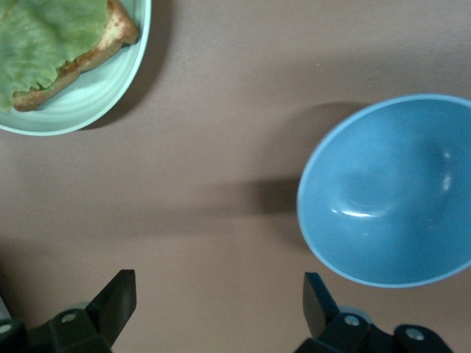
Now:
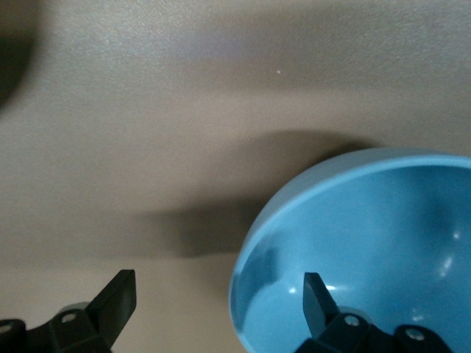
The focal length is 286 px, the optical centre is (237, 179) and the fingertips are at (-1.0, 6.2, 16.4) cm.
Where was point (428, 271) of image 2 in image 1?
[434, 188]
